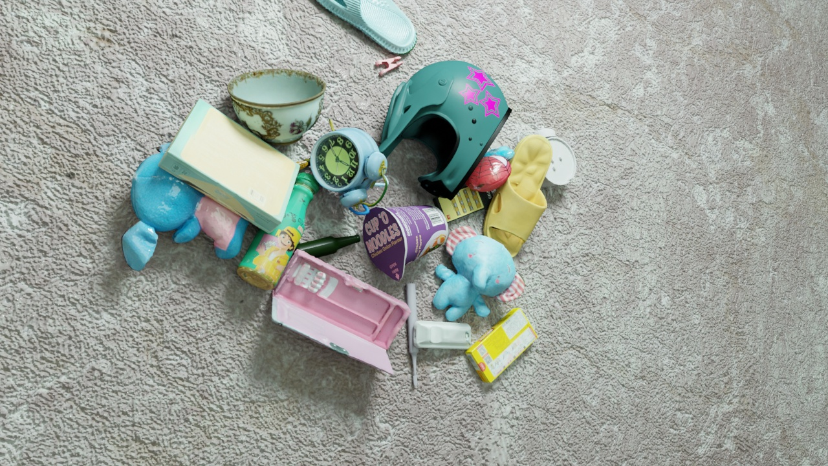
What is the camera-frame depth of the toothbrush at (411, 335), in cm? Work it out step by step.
Edge pixels: (410, 283), (415, 388)
Physical size parallel to the image plane ~ 19.5 cm
Size in the image = sqrt((415 - 410)**2 + (388 - 283)**2) = 105 px
Focal length ~ 590 px
Distance from the camera = focal length * physical size / size in the image = 590 * 19.5 / 105 = 109.6 cm
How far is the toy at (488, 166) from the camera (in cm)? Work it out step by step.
Edge pixels: (509, 147), (478, 191)
Physical size parallel to the image plane ~ 10.9 cm
Size in the image = sqrt((509 - 478)**2 + (191 - 147)**2) = 54 px
Distance from the camera = focal length * physical size / size in the image = 590 * 10.9 / 54 = 119.1 cm
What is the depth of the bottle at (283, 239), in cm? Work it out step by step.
Edge pixels: (311, 175), (250, 284)
Physical size parallel to the image plane ~ 21.1 cm
Size in the image = sqrt((311 - 250)**2 + (284 - 175)**2) = 125 px
Distance from the camera = focal length * physical size / size in the image = 590 * 21.1 / 125 = 99.6 cm
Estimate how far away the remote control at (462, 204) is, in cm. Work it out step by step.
Edge pixels: (441, 210), (491, 193)
Physical size parallel to the image plane ~ 10.7 cm
Size in the image = sqrt((491 - 441)**2 + (210 - 193)**2) = 53 px
Distance from the camera = focal length * physical size / size in the image = 590 * 10.7 / 53 = 119.1 cm
